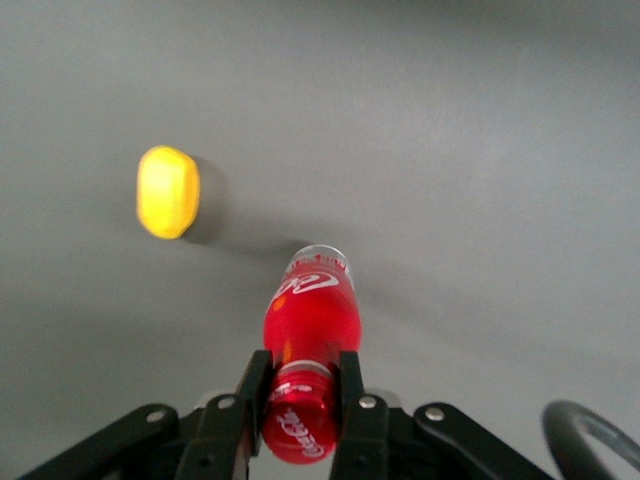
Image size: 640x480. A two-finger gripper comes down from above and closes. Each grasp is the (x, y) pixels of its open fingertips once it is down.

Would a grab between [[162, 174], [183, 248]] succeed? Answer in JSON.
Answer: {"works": false, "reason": "finger_hits_object"}

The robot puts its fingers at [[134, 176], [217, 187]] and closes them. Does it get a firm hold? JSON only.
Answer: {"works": true}

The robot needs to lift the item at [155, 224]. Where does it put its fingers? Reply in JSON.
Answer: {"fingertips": [[158, 143], [190, 240]]}

